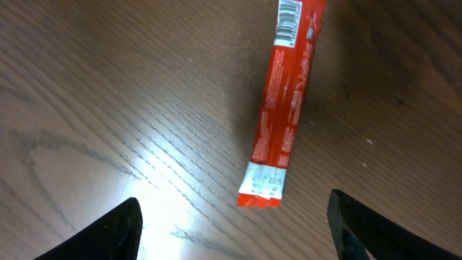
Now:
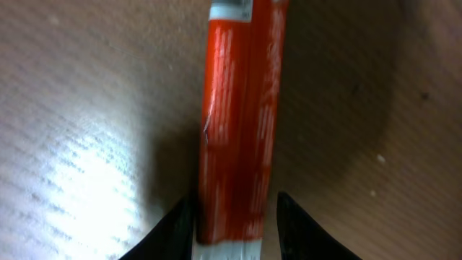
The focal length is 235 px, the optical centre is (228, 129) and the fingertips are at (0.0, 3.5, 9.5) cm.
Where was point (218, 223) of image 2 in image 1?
[264, 151]
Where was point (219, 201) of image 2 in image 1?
[267, 139]
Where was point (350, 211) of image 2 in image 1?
[348, 175]
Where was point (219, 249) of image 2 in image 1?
[262, 168]
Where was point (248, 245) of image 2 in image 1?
[278, 170]
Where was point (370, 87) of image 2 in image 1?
[359, 95]
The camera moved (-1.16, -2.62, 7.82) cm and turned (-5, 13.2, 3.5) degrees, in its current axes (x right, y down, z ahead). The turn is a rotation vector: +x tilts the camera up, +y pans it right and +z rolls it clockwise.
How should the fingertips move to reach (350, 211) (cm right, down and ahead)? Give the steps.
Same point in image 1: (348, 175)
Lens distortion: small
Corrected for the turn = (348, 175) rotated by (5, -13.2, -3.5) degrees = (287, 146)
Disparity in y = 146 - 211 = -65 px
Pixels from centre = 146 - 129 = 17 px
Depth = (focal length * move down - pixels from centre * move ahead) / disparity = (235 * (-2.62) - 17 * 7.82) / (-65) = (-615.7 - 132.94) / (-65) = -748.64 / (-65) = 11.5 cm
Right of the camera = (x - centre x) * depth / focal length = (350 - 228) * 11.5 / 235 = 6.0 cm
Down from the camera = (y - centre y) * depth / focal length = (211 - 129) * 11.5 / 235 = 4.0 cm
Offset = (right, down, depth) - fingertips = (6.0, 4.0, 11.5) - (0.0, 3.5, 9.5) = (6.0, 0.5, 2.0) cm
Between the fingers? no
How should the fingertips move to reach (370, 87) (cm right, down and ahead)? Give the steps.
Same point in image 1: (359, 95)
Lens distortion: small
Corrected for the turn = (359, 95) rotated by (5, -13.2, -3.5) degrees = (294, 72)
Disparity in x = 294 - 370 = -76 px
Pixels from centre = 294 - 228 = 66 px
Depth = (focal length * move right - pixels from centre * move ahead) / disparity = (235 * (-1.16) - 66 * 7.82) / (-76) = (-272.6 - 516.12) / (-76) = -788.72 / (-76) = 10.4 cm
Right of the camera = (x - centre x) * depth / focal length = (370 - 228) * 10.4 / 235 = 6.3 cm
Down from the camera = (y - centre y) * depth / focal length = (87 - 129) * 10.4 / 235 = -1.9 cm
Offset = (right, down, depth) - fingertips = (6.3, -1.9, 10.4) - (0.0, 3.5, 9.5) = (6.3, -5.4, 0.9) cm
Between the fingers? no
